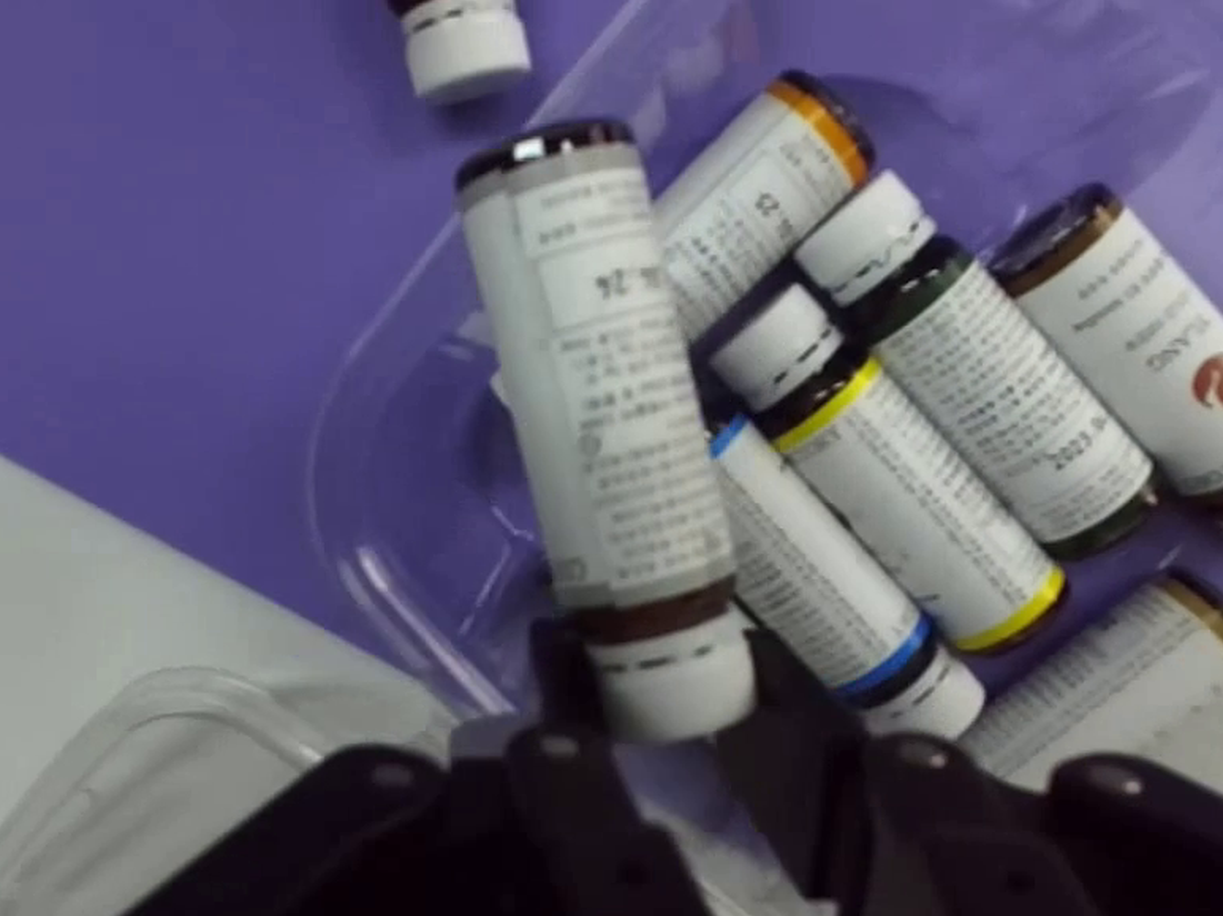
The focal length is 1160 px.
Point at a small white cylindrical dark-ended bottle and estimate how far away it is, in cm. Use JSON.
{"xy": [552, 192], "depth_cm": 14.2}
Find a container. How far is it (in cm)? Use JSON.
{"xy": [1200, 102], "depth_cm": 21.4}
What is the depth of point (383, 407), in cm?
24.3
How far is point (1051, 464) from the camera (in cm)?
21.0
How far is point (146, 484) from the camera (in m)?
0.252
